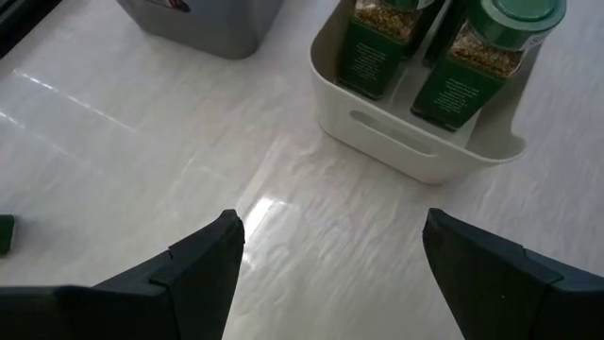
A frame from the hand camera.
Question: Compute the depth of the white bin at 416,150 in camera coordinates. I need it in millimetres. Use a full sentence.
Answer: The distance from the camera to the white bin at 416,150 is 196 millimetres.

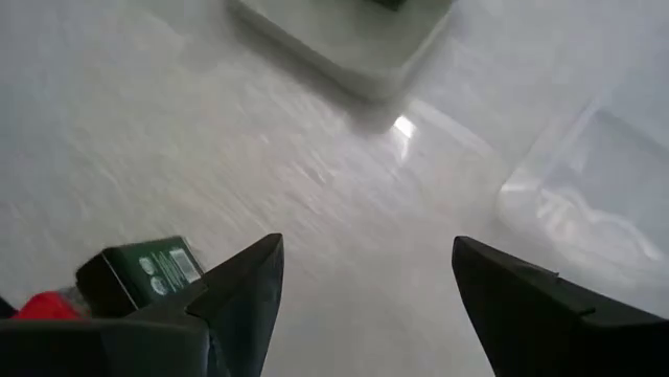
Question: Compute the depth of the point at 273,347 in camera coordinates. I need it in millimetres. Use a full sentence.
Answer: The distance from the camera to the point at 273,347 is 283 millimetres.

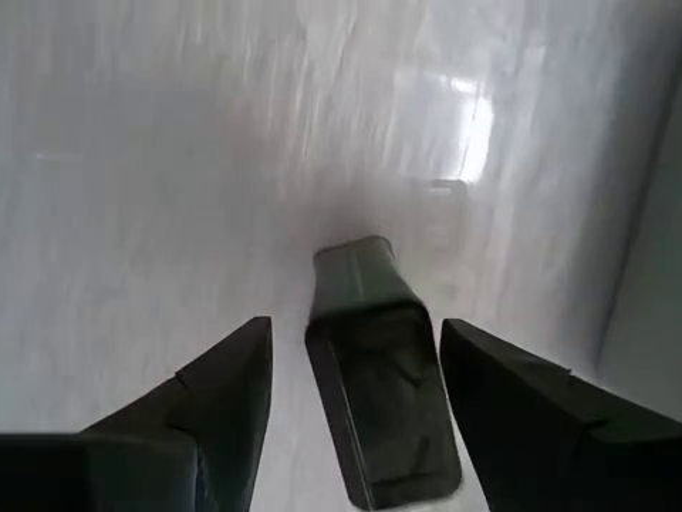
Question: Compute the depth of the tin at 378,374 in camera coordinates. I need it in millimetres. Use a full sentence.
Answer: The distance from the camera to the tin at 378,374 is 108 millimetres.

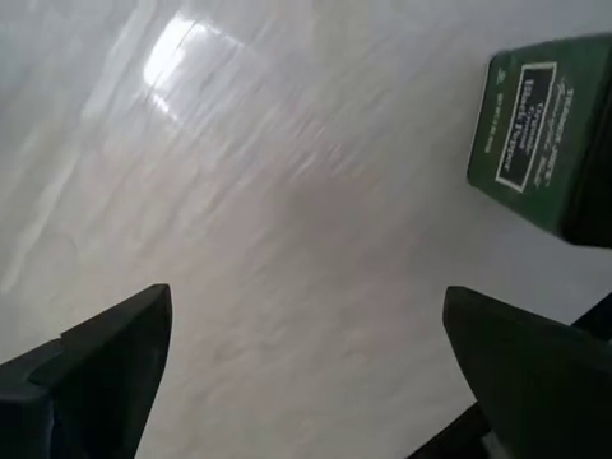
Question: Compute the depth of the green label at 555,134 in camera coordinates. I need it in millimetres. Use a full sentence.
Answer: The distance from the camera to the green label at 555,134 is 135 millimetres.

